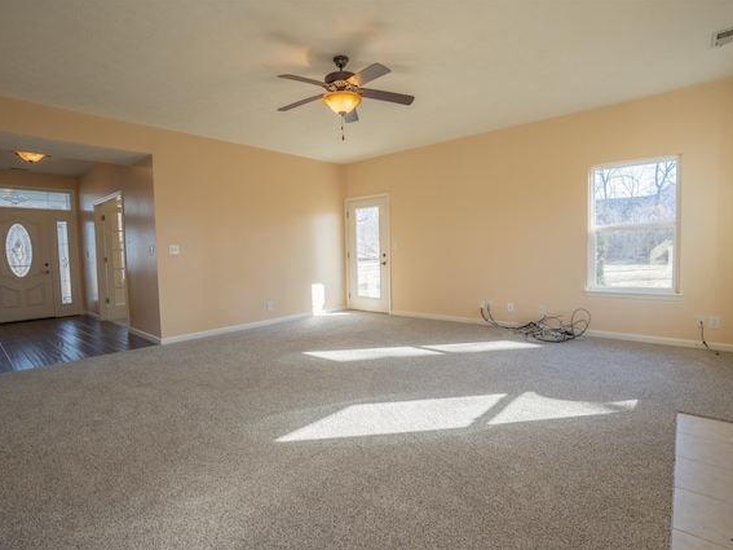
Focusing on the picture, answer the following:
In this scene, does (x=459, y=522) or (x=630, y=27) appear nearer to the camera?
(x=459, y=522)

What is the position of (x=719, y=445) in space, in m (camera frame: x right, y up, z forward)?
(1.98, -0.96, 2.25)

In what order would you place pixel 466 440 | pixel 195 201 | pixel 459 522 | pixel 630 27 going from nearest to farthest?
pixel 459 522 → pixel 466 440 → pixel 630 27 → pixel 195 201

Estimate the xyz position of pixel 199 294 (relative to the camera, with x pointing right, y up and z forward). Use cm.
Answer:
(-228, -26, 519)

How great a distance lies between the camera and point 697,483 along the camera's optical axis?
75.0 inches

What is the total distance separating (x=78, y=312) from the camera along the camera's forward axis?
23.5 feet

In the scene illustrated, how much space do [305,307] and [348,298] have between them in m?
1.00

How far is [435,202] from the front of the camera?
19.7 feet

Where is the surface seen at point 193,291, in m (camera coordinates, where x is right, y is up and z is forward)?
(-2.34, -0.23, 5.12)

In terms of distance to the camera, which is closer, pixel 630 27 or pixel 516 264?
pixel 630 27

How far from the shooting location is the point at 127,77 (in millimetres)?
3343

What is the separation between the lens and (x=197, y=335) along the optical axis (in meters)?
5.14

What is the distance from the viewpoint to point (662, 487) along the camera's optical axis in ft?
6.08

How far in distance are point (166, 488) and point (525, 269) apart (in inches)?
186

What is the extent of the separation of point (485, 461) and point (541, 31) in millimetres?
3012

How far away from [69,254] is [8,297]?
115 centimetres

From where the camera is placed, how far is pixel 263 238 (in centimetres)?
591

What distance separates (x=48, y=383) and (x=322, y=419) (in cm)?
266

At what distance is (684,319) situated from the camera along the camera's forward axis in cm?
424

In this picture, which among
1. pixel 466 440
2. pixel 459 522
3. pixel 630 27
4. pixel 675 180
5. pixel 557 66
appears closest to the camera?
pixel 459 522

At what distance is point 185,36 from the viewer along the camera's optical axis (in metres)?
2.79

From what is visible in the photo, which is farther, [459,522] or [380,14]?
[380,14]

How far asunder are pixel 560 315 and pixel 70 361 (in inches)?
226
